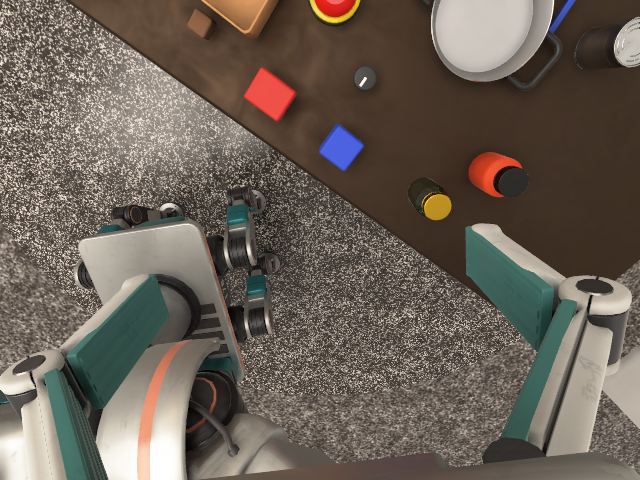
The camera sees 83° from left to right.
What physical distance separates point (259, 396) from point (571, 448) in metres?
1.864

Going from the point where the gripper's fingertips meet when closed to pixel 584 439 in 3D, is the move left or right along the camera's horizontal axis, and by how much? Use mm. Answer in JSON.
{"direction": "right", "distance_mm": 57}

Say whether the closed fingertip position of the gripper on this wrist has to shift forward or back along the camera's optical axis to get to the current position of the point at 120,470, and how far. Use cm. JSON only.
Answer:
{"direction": "forward", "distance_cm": 14.7}

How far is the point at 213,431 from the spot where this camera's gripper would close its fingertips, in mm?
280

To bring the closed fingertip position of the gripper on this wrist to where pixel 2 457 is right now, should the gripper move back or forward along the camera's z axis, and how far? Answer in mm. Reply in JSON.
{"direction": "forward", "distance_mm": 145}

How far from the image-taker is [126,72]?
122.4 cm

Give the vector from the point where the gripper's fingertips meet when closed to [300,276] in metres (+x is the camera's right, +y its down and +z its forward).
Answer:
(-0.077, 0.137, 1.338)

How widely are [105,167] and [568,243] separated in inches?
57.07

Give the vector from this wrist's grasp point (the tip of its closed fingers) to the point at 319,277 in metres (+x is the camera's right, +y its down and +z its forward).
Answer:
(0.002, 0.141, 1.339)

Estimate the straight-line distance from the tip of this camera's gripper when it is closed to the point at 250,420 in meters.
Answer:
0.264

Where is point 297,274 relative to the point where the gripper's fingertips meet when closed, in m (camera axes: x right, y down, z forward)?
(-0.089, 0.128, 1.335)

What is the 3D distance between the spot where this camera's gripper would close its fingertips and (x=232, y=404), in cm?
28.7

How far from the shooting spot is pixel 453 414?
179.1cm

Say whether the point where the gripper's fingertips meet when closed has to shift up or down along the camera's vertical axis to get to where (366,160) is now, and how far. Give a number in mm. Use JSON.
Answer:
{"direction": "up", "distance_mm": 146}

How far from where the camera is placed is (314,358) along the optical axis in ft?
5.473

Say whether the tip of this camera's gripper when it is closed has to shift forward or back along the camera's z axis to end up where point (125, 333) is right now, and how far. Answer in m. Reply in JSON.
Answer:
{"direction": "back", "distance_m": 0.029}

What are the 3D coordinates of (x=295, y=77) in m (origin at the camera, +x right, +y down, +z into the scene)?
(-0.037, -0.247, 0.551)

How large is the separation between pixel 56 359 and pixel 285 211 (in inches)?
51.11

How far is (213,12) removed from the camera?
0.519 m

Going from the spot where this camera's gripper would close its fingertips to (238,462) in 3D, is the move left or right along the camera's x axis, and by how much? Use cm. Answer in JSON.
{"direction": "left", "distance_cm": 7.1}
